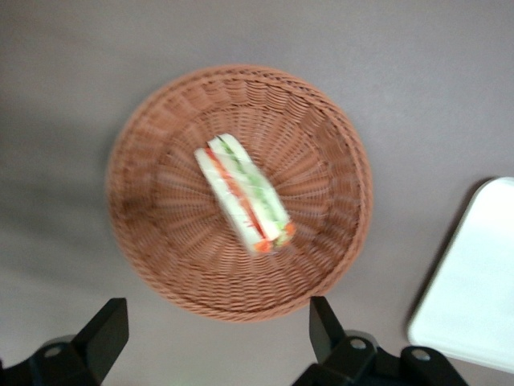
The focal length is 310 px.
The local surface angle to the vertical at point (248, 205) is 44°.
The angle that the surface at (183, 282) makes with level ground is 60°.
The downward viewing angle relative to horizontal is 75°.
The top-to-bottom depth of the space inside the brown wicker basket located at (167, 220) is 1.7 in.
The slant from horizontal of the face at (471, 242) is 2°.
